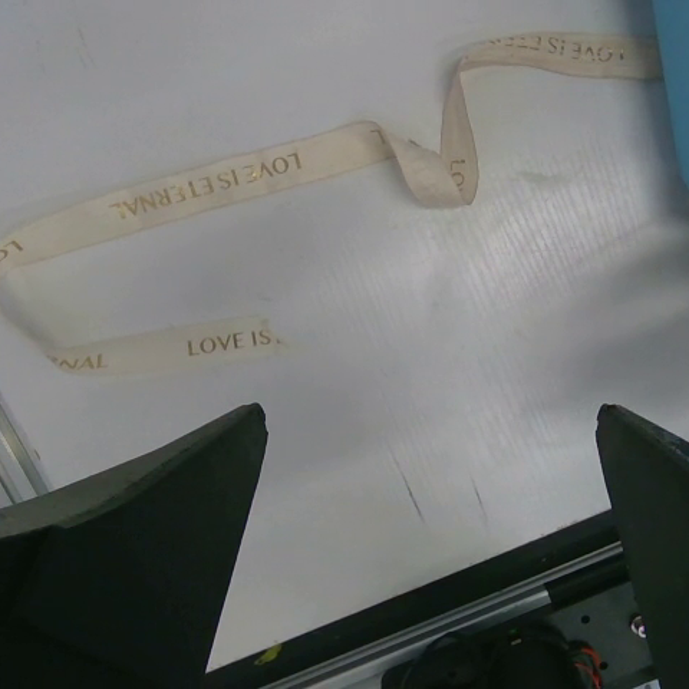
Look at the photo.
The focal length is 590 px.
How far apart are the fingertips and the cream ribbon at (231, 180) (meters)? Reply in plain English.
Distance is 0.258 m.

